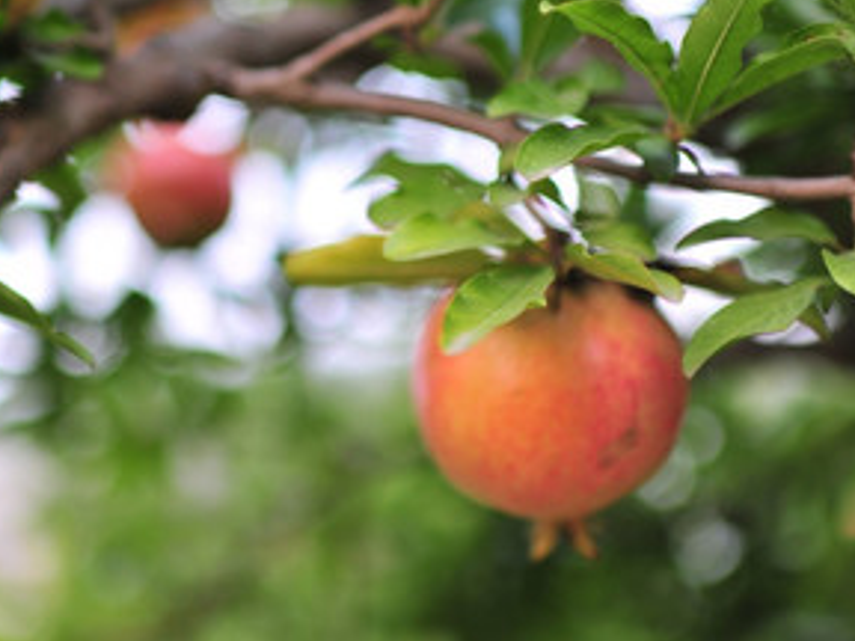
Operator: Tell me how far it is between the thin twig @ 509,132 and the sunlit leaf @ 752,319. Roughly is fine.
Robot: 4 inches
Operator: What is the distance between the camera and the sunlit leaf @ 752,319? Roughly is fine.
Robot: 23 inches
Operator: Tell me how far into the scene the thin twig @ 509,132 sits, measured from the camera. Roughly is fine.
Robot: 26 inches
Operator: How wide do my fingers need to spread to hold the pomegranate @ 553,408? Roughly is fine.
Robot: 3 inches
